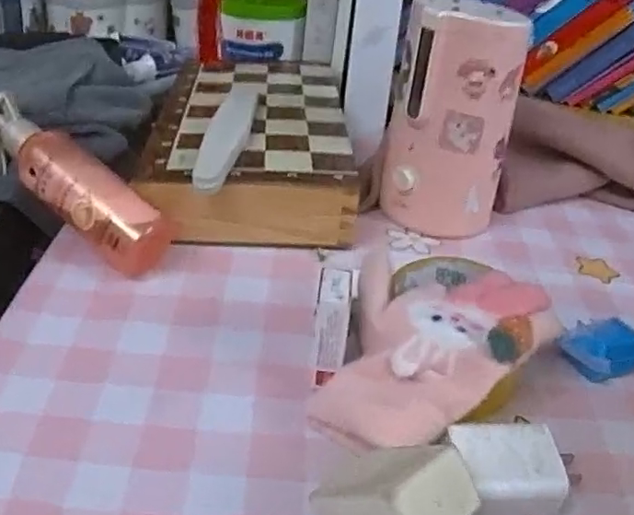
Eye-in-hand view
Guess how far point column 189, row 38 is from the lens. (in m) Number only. 0.741
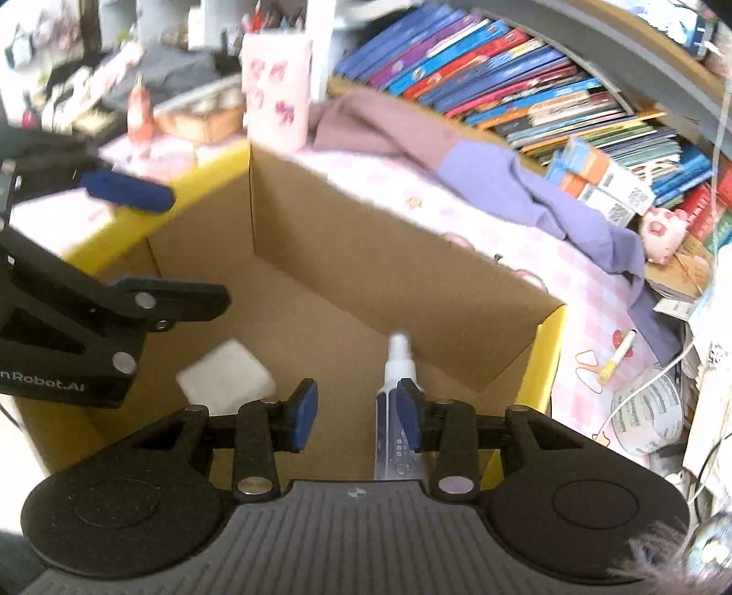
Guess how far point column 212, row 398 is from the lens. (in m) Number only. 0.186
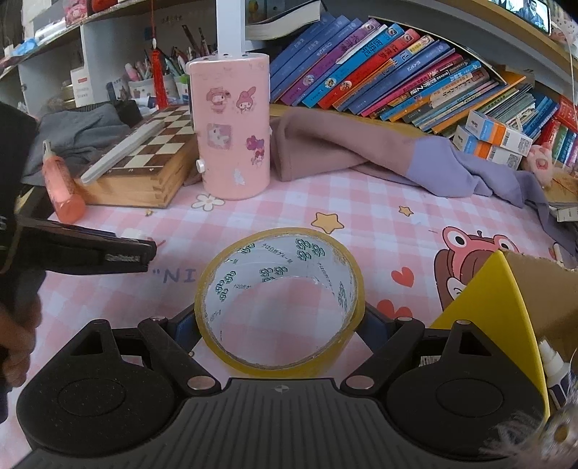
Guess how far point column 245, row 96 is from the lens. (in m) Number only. 0.224
